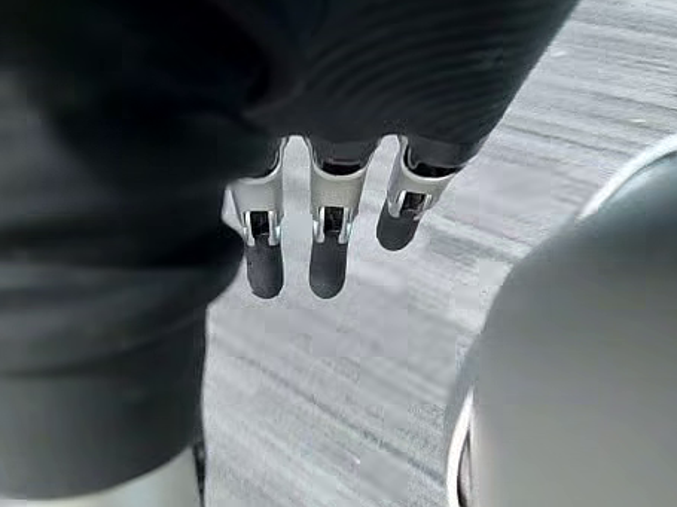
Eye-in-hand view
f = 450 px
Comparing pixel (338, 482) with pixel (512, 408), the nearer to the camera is pixel (512, 408).
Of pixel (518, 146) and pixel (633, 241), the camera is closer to pixel (633, 241).
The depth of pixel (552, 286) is 0.156m.
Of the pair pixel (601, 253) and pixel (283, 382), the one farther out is pixel (283, 382).
